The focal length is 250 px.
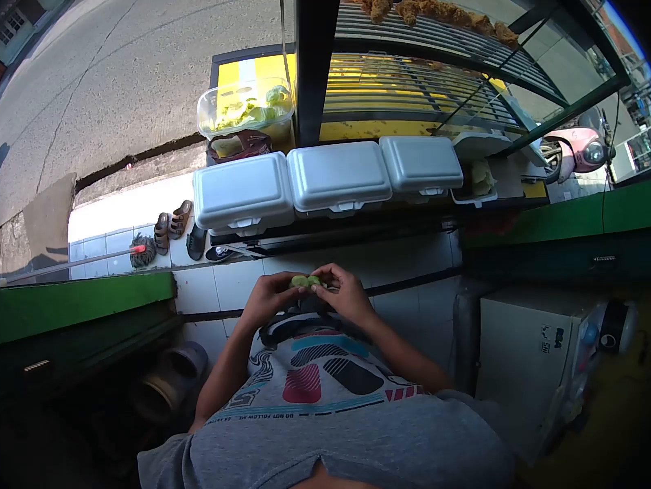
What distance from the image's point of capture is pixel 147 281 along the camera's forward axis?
969 mm

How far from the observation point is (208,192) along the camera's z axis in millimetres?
408

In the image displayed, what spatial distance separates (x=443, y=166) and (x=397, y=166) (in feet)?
0.352

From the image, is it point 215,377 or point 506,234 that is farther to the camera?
point 506,234

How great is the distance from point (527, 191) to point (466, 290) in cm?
96.8

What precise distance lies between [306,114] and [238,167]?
155 millimetres

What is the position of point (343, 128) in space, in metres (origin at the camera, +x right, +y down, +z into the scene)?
(0.046, -0.276, 0.552)

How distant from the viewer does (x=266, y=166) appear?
1.395ft

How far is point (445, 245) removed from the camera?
1.461m

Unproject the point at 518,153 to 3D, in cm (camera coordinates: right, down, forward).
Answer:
(67.3, -30.3, 62.9)

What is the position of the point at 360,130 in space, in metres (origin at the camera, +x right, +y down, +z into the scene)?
(0.088, -0.273, 0.558)

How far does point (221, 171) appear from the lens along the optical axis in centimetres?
41.2

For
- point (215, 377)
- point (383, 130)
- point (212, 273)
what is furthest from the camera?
point (212, 273)

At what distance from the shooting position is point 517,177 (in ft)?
2.039

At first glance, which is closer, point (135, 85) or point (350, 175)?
point (350, 175)

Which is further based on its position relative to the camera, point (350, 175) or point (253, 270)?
point (253, 270)

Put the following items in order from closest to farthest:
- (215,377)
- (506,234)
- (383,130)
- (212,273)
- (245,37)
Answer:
(215,377)
(383,130)
(506,234)
(212,273)
(245,37)

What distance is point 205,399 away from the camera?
0.346 m

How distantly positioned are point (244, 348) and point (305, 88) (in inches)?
16.95

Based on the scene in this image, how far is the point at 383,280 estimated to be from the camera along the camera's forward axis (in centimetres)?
141.7

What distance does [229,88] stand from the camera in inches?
22.26

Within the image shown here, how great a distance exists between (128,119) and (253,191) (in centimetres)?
193.7

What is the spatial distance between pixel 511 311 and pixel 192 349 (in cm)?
172.8
